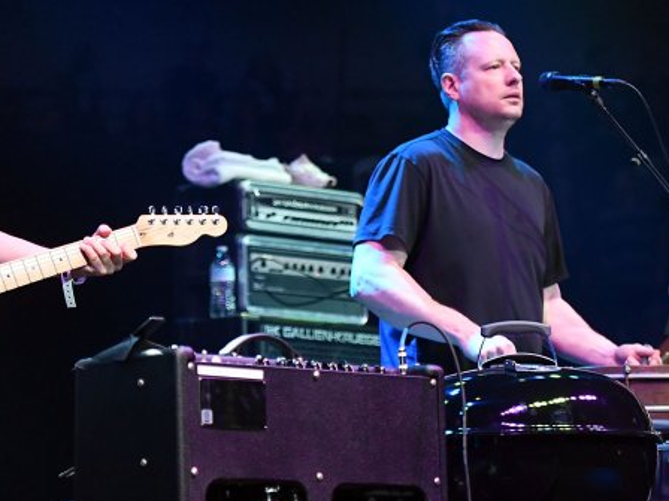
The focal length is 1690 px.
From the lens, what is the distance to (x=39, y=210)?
7.21 m

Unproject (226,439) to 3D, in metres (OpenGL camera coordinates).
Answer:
(-0.20, -0.35, -3.10)

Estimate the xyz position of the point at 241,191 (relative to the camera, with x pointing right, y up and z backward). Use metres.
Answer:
(-0.37, 0.23, -6.71)

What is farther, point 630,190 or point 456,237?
point 630,190

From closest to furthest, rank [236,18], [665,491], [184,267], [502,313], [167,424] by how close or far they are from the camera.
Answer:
[167,424]
[502,313]
[184,267]
[665,491]
[236,18]

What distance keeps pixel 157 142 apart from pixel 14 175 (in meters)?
1.61

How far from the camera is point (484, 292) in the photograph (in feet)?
16.1

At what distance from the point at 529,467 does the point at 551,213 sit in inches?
70.3

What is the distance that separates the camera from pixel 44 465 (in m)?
7.08

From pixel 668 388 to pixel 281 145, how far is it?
4.78 meters

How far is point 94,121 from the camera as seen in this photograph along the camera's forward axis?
9134mm

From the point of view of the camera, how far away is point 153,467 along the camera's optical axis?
3083 mm

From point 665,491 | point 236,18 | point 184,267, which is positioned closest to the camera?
point 184,267

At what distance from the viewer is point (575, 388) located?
12.1 feet

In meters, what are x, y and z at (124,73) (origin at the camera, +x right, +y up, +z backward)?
(-1.19, 1.01, -9.65)

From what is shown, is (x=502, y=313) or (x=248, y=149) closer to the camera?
(x=502, y=313)

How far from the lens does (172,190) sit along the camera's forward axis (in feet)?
24.1

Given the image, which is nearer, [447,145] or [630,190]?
[447,145]

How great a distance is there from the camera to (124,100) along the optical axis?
9379mm

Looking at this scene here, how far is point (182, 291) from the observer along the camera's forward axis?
6927mm

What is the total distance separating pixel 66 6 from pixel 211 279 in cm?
337

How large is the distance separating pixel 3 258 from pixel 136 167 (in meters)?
2.95

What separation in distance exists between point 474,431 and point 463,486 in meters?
0.12
